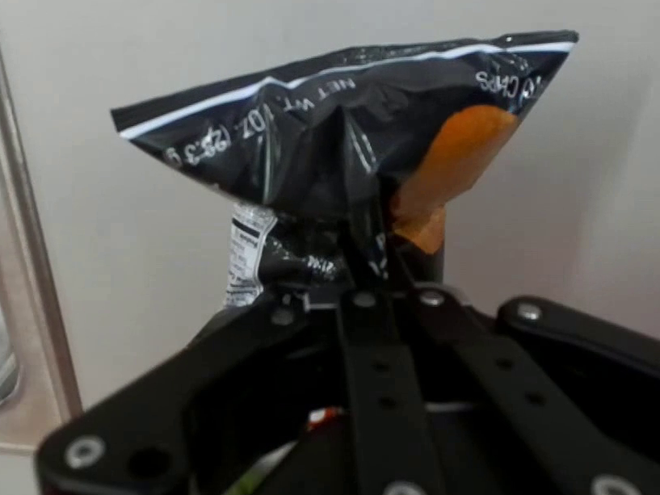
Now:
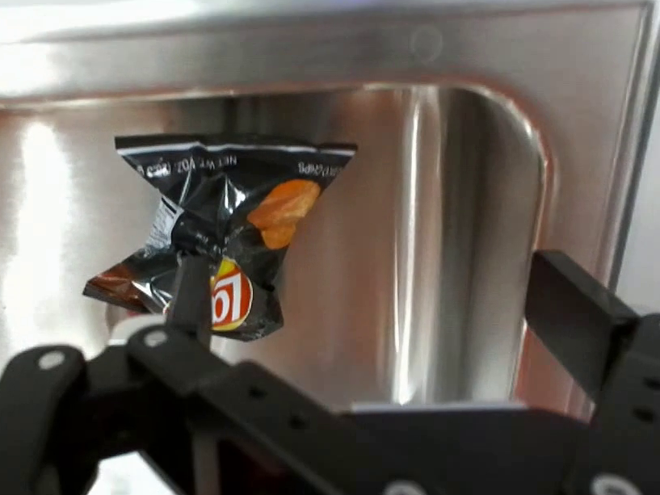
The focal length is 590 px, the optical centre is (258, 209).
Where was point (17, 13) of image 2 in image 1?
out of view
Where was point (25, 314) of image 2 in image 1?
out of view
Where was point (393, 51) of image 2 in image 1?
out of view
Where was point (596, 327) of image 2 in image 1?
on the gripper
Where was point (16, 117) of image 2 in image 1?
out of view
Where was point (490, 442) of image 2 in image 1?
on the gripper
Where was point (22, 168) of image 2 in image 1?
out of view
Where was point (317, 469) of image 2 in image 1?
on the gripper
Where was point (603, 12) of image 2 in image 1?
out of view
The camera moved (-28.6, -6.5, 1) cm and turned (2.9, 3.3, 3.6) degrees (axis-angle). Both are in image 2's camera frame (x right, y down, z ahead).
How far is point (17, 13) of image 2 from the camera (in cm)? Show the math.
In image 1: out of view, so can't triangulate
Depth by eye ≈ 21.8 cm
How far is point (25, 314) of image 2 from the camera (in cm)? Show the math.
In image 1: out of view, so can't triangulate
Depth by eye ≈ 41.0 cm
